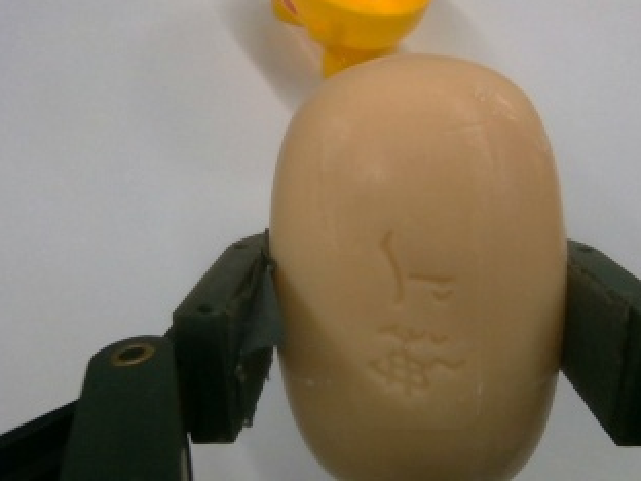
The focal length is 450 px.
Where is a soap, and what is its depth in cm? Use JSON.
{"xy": [418, 231], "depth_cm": 7.5}
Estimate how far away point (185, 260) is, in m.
0.196
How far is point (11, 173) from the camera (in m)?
0.212
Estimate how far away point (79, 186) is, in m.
0.210
